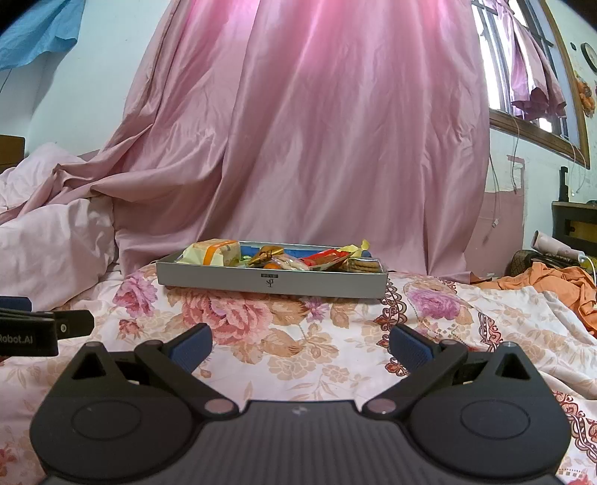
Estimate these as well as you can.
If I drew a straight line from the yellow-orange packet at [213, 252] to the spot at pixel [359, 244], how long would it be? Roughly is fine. approx. 419 millimetres
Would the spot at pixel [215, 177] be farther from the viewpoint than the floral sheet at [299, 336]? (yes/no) yes
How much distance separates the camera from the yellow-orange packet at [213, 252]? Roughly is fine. approx. 403 millimetres
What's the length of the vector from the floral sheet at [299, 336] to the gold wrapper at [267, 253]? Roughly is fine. approx. 139 millimetres
